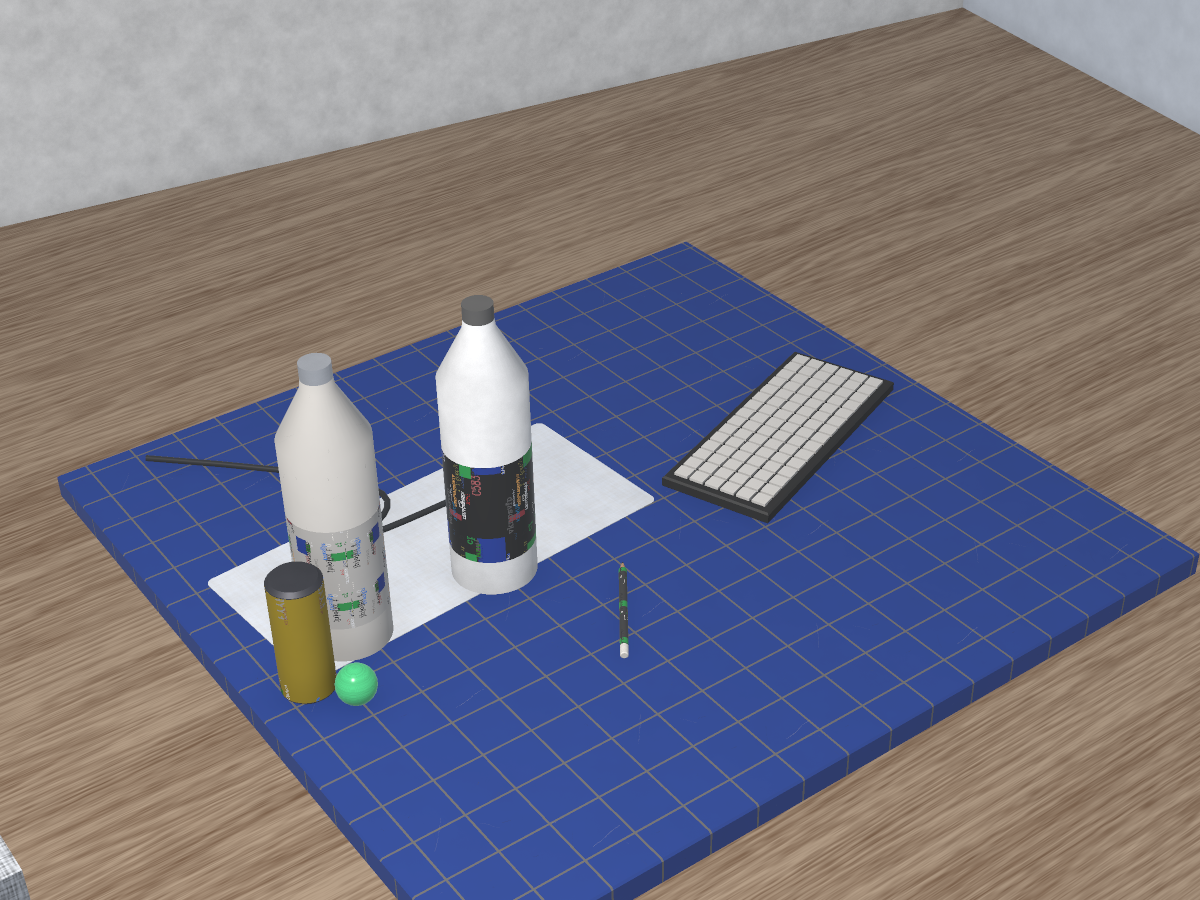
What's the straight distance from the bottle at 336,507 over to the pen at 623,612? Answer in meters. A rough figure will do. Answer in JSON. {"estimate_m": 0.3}
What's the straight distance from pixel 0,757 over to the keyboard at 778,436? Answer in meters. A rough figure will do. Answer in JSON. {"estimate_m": 1.3}
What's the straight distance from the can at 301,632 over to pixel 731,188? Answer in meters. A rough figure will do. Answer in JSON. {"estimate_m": 2.6}
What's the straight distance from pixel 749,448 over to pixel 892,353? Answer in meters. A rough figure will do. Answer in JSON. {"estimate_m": 1.5}
